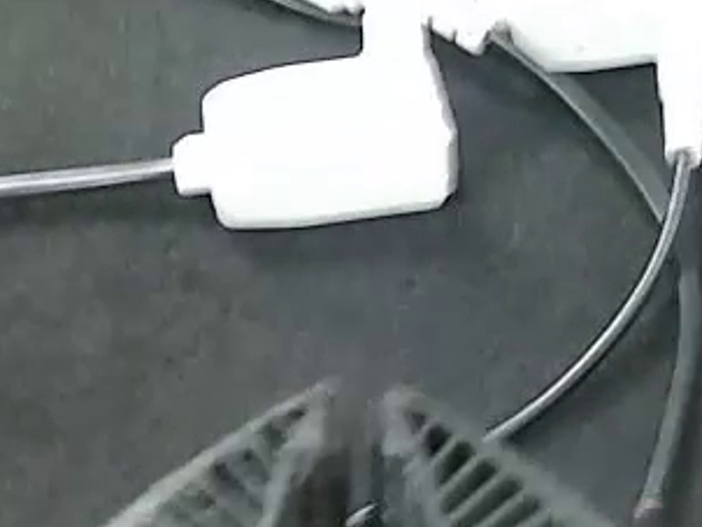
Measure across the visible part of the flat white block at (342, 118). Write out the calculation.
True size ≈ 5.6 cm
Endpoints: (176, 142), (450, 103)
Size in pixels = √((450 − 176)² + (142 − 103)²) = 277 px
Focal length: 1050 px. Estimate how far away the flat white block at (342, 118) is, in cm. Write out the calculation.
Distance = focal length × true size / size in pixels = 1050 × 5.6 / 277 = 21.2 cm
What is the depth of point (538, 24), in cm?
23.0
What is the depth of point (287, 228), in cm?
21.2
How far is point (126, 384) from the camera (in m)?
0.195
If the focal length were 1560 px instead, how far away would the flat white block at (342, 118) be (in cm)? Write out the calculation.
Distance = focal length × true size / size in pixels = 1560 × 5.6 / 277 = 31.5 cm
